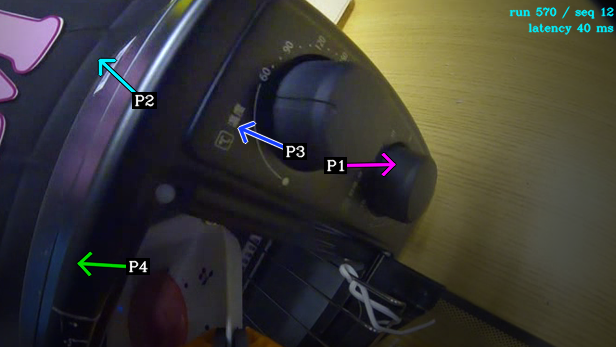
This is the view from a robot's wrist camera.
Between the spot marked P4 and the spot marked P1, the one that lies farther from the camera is the spot marked P1.
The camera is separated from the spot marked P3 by 0.07 m.
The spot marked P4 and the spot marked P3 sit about 0.06 m from each other.
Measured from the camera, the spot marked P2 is 0.46 m away.
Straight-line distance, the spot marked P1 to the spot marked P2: 0.61 m.
